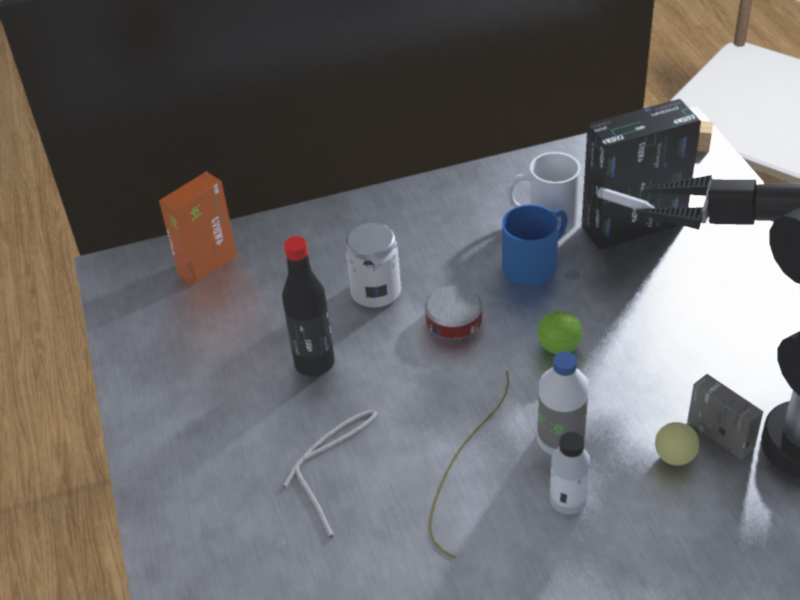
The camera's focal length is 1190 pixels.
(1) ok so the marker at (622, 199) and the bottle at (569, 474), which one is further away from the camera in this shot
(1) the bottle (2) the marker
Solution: 2
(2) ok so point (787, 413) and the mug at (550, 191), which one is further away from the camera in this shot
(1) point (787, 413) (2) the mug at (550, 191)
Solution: 2
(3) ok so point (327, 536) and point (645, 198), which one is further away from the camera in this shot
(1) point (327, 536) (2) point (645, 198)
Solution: 2
